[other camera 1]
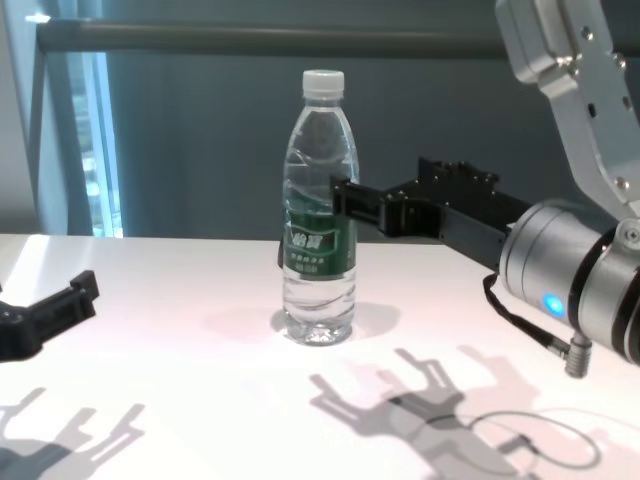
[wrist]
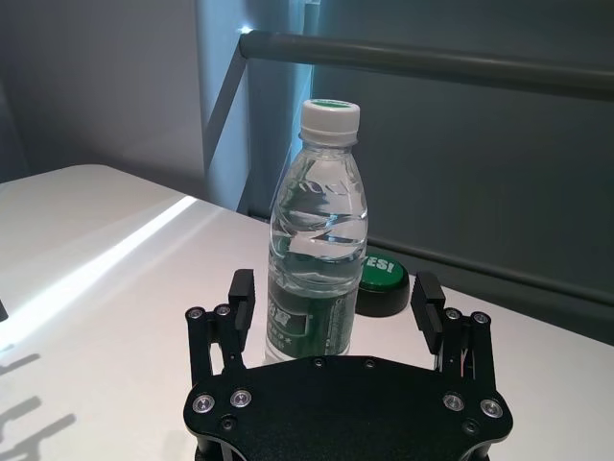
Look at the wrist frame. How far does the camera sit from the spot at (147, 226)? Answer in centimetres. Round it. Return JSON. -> {"estimate_cm": 53}
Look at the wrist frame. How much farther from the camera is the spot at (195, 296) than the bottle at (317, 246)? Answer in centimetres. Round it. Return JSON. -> {"estimate_cm": 20}
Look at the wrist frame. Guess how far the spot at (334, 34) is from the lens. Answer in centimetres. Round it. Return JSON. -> {"estimate_cm": 88}
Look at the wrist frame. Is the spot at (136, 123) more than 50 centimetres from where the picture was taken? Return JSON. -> {"estimate": true}
